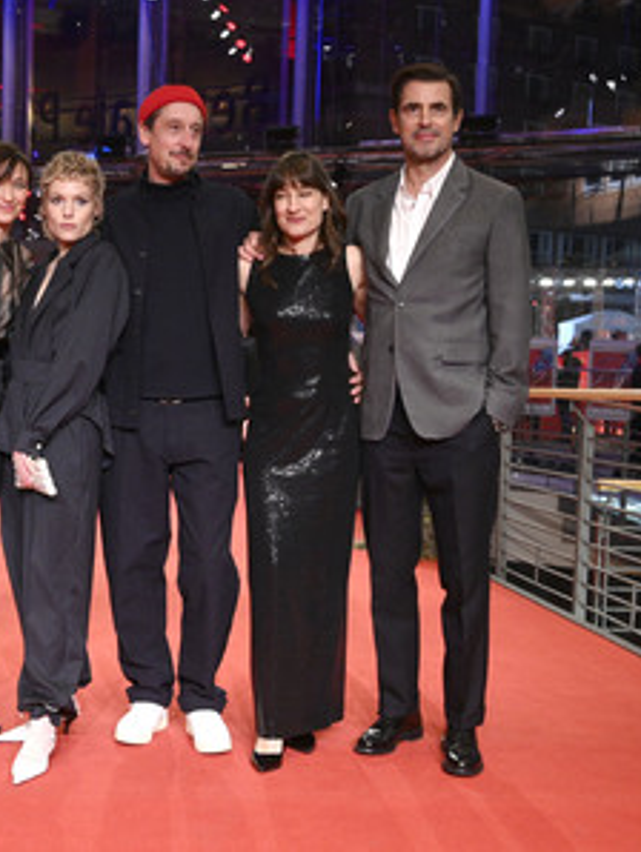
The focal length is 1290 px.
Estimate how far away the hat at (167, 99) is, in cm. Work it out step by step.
Edges: (138, 111), (206, 106)
True size ~ 19.7 cm
Apparent size = sqrt((206 - 138)**2 + (111 - 106)**2) = 68 px
Distance = focal length * true size / apparent size = 1290 * 19.7 / 68 = 373.7 cm
